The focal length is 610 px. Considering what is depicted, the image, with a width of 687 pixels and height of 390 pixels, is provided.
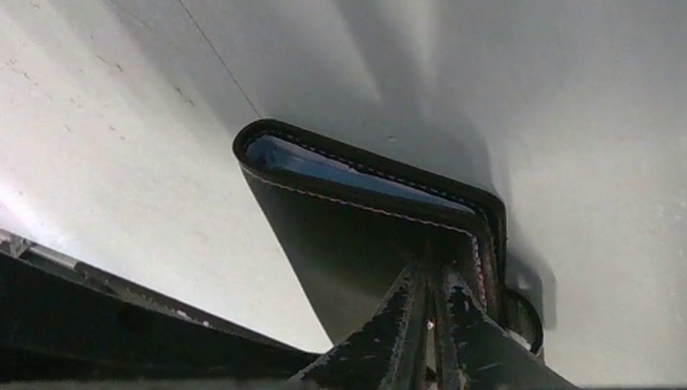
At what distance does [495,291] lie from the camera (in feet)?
0.509

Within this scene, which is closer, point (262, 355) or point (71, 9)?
point (262, 355)

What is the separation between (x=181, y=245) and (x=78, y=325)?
0.175 metres

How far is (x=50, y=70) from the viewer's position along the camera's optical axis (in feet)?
0.784

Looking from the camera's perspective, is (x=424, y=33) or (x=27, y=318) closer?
(x=424, y=33)

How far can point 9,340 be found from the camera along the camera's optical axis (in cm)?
13.3

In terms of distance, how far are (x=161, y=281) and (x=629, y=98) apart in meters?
0.351

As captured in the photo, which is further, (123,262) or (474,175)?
(123,262)

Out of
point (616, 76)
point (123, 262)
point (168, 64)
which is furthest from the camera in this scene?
point (123, 262)

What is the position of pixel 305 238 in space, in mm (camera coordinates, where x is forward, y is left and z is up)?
(182, 10, -13)

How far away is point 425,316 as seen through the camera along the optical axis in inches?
4.39

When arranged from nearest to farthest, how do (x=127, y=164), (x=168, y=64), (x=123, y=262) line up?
(x=168, y=64) < (x=127, y=164) < (x=123, y=262)

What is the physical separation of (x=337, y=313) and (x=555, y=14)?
142 millimetres

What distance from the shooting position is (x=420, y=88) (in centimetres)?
12.9

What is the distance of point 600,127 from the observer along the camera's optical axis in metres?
0.107

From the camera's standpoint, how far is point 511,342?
0.302 ft

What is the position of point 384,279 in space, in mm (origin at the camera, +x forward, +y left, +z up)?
(177, -12, -24)

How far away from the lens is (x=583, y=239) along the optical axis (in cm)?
13.3

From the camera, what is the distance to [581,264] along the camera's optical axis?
14.0 centimetres

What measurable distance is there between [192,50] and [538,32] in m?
0.101

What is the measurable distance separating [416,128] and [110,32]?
102mm

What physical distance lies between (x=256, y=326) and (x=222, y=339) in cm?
20.8

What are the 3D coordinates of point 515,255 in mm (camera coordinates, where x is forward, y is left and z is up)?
(154, -45, -16)
